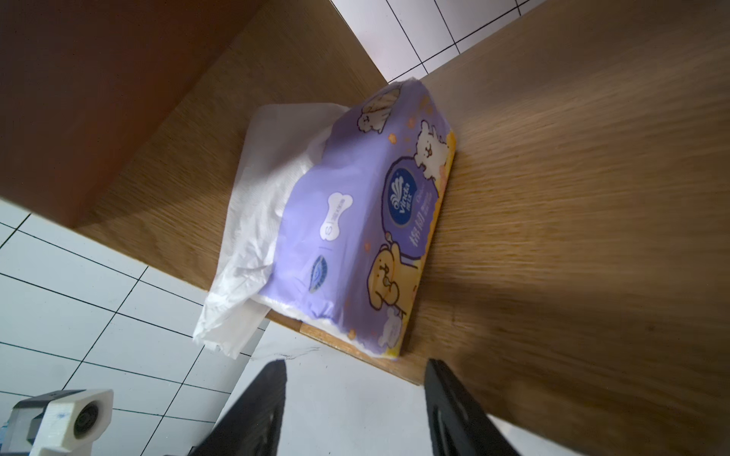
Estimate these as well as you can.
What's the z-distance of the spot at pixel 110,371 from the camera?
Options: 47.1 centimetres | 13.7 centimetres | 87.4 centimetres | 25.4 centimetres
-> 47.1 centimetres
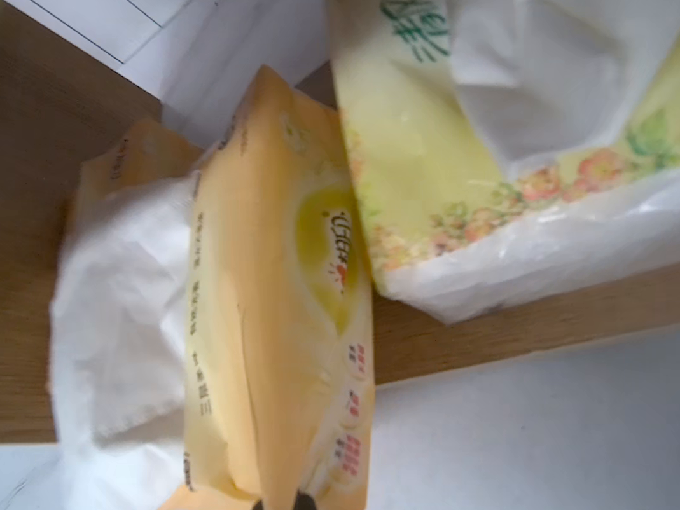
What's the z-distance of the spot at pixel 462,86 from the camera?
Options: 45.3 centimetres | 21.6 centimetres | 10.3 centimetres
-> 10.3 centimetres
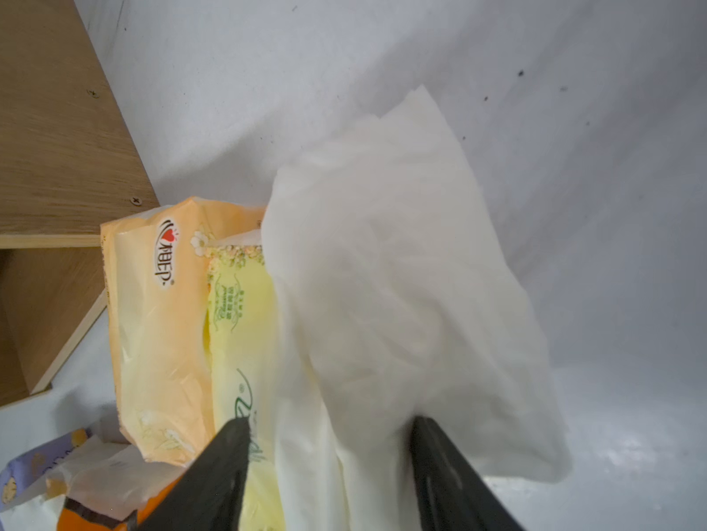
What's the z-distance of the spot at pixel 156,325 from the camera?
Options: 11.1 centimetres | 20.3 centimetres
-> 11.1 centimetres
